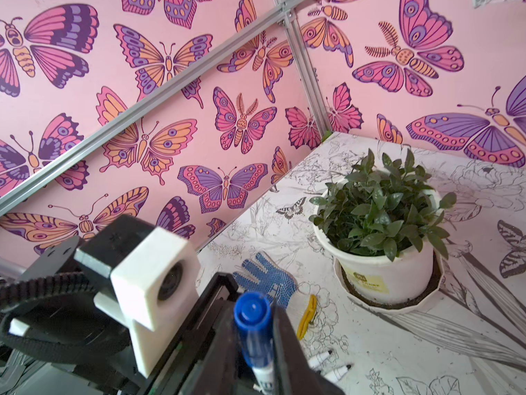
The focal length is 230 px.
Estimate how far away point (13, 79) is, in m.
0.488
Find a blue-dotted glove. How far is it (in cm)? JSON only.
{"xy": [274, 282], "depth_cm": 48.9}
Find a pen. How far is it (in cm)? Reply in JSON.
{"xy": [339, 374], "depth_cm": 33.1}
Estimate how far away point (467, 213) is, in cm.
40.6
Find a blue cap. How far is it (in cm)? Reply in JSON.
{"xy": [251, 307], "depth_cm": 8.4}
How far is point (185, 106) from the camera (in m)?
0.639
